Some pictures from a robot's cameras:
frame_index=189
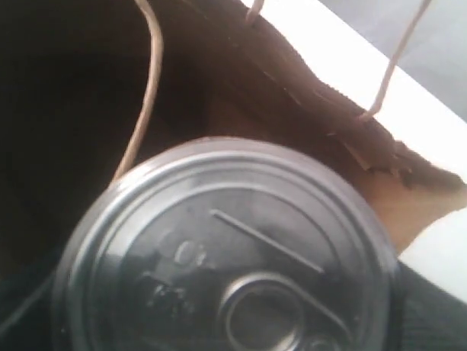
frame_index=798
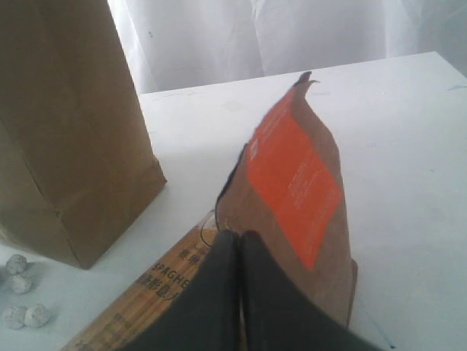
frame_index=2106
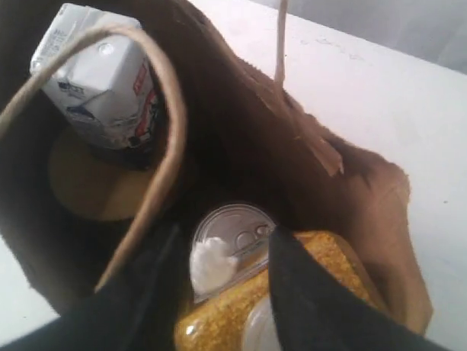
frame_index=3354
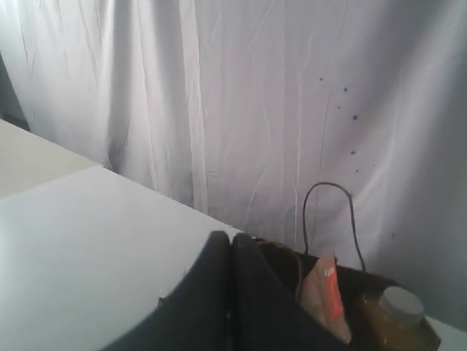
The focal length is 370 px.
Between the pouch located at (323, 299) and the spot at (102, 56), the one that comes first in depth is the pouch located at (323, 299).
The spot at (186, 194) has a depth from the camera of 49.2 inches.
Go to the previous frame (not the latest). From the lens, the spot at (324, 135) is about 7.0 inches away.
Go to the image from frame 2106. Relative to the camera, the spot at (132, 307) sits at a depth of 3.0 inches.
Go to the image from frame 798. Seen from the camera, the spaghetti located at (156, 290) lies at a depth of 12.3 inches.
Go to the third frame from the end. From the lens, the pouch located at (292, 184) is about 7.1 inches away.
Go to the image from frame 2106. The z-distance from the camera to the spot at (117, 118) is 7.7 inches.
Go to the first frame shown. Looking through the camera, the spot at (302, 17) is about 19.3 inches away.
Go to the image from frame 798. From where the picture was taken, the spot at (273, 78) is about 28.8 inches away.
